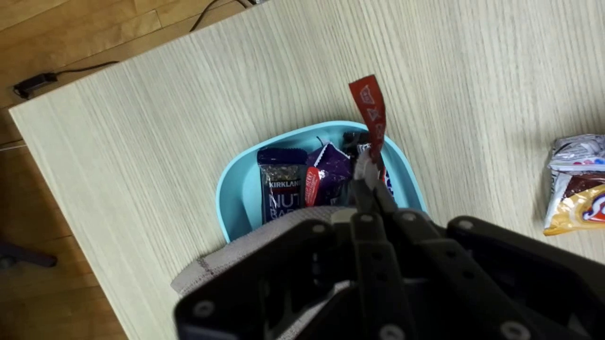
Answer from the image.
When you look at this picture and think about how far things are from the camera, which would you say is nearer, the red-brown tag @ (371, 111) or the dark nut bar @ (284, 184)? Of the two, the red-brown tag @ (371, 111) and the dark nut bar @ (284, 184), the one nearest the camera is the red-brown tag.
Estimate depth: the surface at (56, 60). The surface at (56, 60) appears at a camera distance of 119.0cm.
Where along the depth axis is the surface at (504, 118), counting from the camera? The z-distance from the camera to the surface at (504, 118) is 29.2cm.
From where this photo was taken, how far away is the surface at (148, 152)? Relative to the camera, the surface at (148, 152) sits at a depth of 36.9cm.
